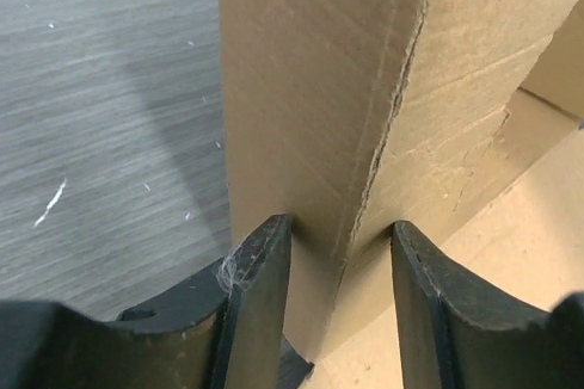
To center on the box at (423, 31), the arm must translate right.
